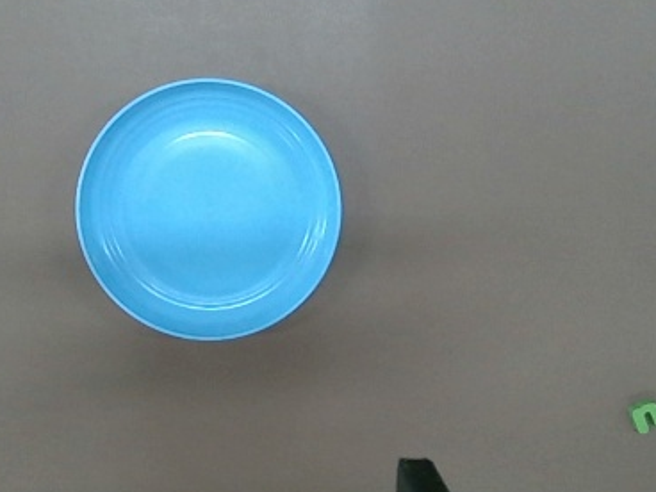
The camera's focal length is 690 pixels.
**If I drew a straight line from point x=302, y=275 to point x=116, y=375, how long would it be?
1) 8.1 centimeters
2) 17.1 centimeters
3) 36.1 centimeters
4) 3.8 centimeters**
2

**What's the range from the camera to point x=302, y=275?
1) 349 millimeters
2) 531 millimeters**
2

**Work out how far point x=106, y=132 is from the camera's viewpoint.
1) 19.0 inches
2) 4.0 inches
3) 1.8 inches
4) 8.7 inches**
1

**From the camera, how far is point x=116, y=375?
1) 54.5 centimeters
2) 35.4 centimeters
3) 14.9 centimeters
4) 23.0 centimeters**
1

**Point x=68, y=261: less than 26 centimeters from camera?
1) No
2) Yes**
1

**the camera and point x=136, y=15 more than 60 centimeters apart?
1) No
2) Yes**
1

